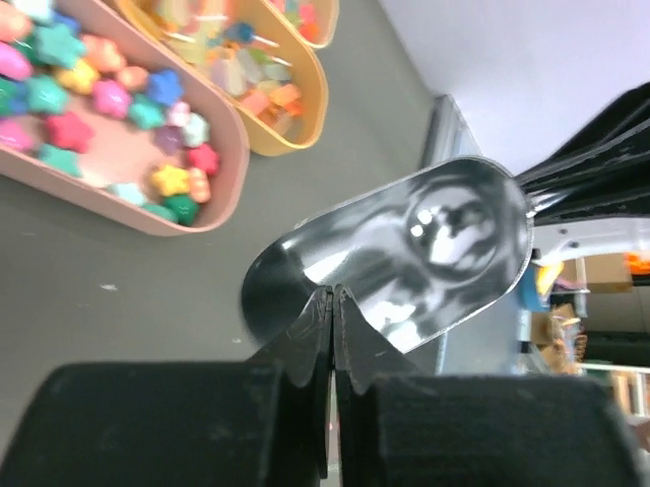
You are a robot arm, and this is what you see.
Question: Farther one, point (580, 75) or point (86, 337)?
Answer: Point (580, 75)

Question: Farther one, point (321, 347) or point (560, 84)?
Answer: Point (560, 84)

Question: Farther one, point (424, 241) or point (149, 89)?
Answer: Point (149, 89)

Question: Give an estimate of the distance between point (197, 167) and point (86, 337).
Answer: About 0.130 m

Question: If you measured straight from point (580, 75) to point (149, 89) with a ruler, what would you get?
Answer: About 0.646 m

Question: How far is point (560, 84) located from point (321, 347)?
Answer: About 0.723 m

